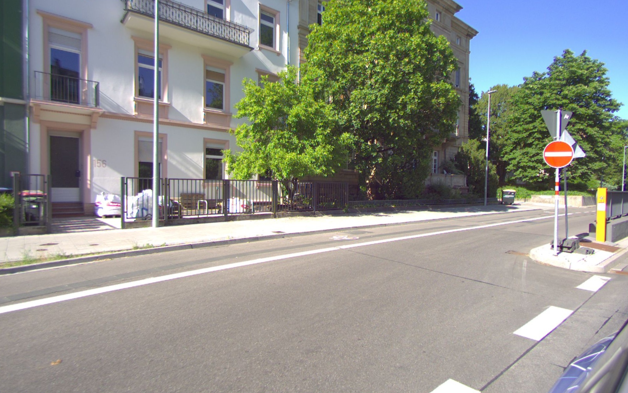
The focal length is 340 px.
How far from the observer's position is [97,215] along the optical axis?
45.3 feet

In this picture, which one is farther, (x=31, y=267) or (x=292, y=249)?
(x=292, y=249)

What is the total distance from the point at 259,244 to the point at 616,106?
4073cm

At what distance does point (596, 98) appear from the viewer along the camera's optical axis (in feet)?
108

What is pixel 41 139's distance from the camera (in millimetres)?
12705

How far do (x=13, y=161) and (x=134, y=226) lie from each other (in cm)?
581

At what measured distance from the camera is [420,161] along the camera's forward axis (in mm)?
21977

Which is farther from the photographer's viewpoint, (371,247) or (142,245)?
(371,247)

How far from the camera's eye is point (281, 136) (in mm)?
14605

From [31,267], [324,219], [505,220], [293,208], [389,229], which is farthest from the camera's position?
[505,220]

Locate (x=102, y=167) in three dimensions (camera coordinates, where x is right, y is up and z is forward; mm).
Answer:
(-8759, 1171, 14025)

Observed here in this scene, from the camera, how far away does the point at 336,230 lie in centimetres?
1161

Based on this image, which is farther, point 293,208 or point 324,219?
point 293,208

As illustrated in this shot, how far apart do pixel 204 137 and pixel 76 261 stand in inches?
438

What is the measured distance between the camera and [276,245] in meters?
8.69

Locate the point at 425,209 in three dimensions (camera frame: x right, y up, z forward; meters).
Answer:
(6.42, -0.73, 19.87)

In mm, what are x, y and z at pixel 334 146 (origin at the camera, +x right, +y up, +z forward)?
(942, 2219, 15712)

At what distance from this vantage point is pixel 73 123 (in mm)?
13342

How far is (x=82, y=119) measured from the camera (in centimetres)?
1353

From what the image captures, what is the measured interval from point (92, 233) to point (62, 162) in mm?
6345

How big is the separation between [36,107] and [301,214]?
1062 centimetres

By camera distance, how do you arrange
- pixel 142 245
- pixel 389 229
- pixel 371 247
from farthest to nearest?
pixel 389 229 → pixel 371 247 → pixel 142 245

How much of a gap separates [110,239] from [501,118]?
49425 millimetres
